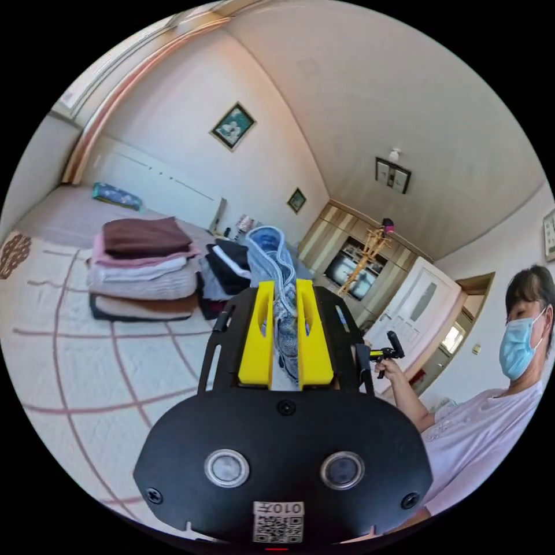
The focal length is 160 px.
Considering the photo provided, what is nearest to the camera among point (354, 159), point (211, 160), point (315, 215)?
point (211, 160)

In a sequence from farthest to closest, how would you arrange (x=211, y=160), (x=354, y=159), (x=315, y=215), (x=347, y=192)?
(x=315, y=215), (x=347, y=192), (x=354, y=159), (x=211, y=160)

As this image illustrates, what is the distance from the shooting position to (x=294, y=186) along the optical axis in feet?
12.114

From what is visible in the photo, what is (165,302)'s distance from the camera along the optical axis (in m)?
0.497

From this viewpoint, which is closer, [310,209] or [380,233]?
[380,233]

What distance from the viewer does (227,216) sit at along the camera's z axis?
291.1cm

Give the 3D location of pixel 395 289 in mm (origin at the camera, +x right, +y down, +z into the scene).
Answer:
(3617, 205, 4226)

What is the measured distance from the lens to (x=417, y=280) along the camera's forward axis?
2426mm

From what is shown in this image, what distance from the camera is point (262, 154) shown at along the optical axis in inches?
99.57

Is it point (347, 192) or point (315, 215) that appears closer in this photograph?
point (347, 192)

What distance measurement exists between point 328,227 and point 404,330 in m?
4.037

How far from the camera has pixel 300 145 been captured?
291.7cm

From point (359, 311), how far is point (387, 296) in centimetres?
98.7

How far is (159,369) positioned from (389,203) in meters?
4.766

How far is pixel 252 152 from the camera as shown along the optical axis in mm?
2378

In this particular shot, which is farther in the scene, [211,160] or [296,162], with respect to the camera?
[296,162]

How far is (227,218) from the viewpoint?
9.676 feet

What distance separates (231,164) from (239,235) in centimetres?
141.3

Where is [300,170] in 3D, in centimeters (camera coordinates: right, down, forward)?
(54.7, -281.5, 344.5)

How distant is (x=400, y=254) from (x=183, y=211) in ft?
19.147

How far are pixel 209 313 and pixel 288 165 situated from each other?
372.4 cm

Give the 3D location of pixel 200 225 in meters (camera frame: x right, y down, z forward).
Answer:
(-1.363, -1.020, 2.551)

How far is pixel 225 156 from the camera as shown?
6.951 ft
